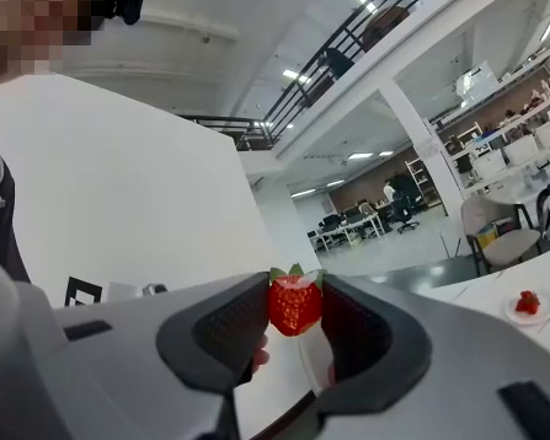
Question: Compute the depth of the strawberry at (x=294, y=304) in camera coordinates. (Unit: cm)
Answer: About 9.6 cm.

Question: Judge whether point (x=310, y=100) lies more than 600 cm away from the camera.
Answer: nope

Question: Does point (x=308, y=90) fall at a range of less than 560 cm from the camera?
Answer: yep

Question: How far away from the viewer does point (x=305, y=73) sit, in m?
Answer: About 2.744 m.

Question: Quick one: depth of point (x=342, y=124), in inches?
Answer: About 100.4 in.

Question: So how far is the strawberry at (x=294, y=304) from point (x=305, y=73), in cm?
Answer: Just about 385.4 cm.

